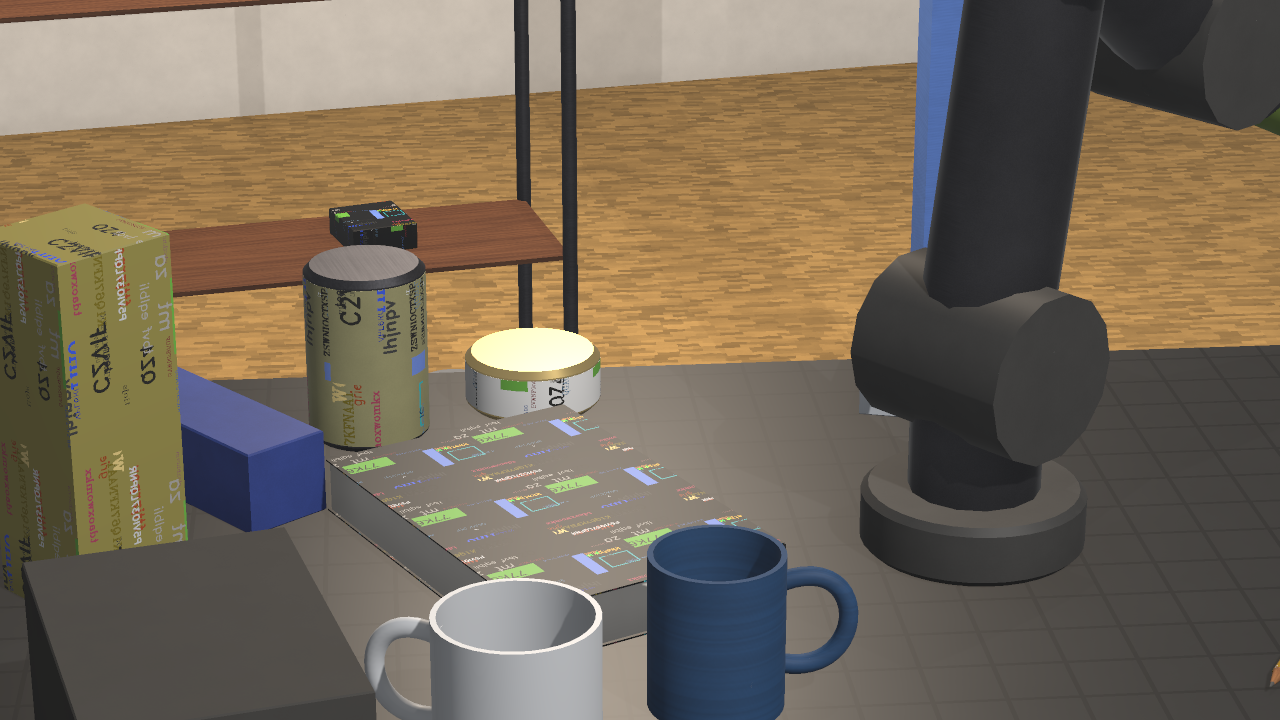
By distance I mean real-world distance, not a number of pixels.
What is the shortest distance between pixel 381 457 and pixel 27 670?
26.5 centimetres

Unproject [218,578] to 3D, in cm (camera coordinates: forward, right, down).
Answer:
(138.4, -19.8, 10.3)

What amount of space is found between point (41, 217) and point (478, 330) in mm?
2308

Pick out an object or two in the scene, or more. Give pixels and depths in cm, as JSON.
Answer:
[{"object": "can", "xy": [366, 346], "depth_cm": 175.0}, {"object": "book", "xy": [523, 508], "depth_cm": 162.4}]

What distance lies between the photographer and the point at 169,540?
1581 millimetres

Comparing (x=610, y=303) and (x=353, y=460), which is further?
(x=610, y=303)

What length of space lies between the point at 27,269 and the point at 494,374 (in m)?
0.387

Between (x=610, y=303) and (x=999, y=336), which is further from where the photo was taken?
(x=610, y=303)

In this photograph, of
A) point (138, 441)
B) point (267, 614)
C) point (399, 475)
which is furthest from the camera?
point (399, 475)

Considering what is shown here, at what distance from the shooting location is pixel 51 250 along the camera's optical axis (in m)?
1.501

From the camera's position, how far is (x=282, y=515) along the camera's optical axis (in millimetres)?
1677

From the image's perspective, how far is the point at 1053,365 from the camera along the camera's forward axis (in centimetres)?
158.0

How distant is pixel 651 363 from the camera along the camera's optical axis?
3.746 m

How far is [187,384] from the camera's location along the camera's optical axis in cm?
174.7

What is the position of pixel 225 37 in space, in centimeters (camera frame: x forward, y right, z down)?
(472.3, -66.6, -51.8)

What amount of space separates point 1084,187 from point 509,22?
102.5 cm

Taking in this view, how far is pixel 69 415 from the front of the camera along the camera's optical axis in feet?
4.954

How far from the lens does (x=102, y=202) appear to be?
4358mm
